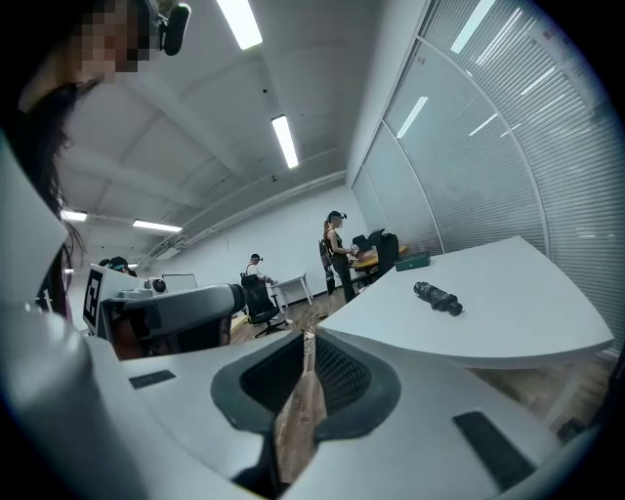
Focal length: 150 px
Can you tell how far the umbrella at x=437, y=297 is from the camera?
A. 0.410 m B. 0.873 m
A
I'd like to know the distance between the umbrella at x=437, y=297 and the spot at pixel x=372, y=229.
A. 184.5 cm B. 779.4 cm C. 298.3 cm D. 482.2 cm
C
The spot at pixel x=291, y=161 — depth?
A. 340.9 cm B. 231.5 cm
B
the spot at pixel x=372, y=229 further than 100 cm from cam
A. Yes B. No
A
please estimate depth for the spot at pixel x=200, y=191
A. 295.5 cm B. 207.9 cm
A
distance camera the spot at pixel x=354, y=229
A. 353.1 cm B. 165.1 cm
A
